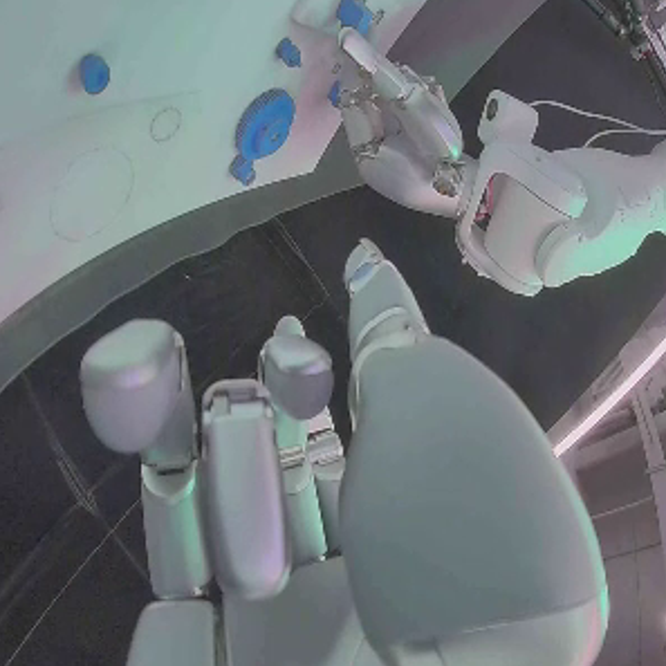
Q1. the depth at the point at <207, 95>?
A1. 19.0 cm

Q2. is the point at <333, 48> closer than 10 cm to the camera
Answer yes or no.
A2. No

Q3. What's the spatial distance between the point at <259, 205> and the point at <563, 371>?
A3. 122.9 cm

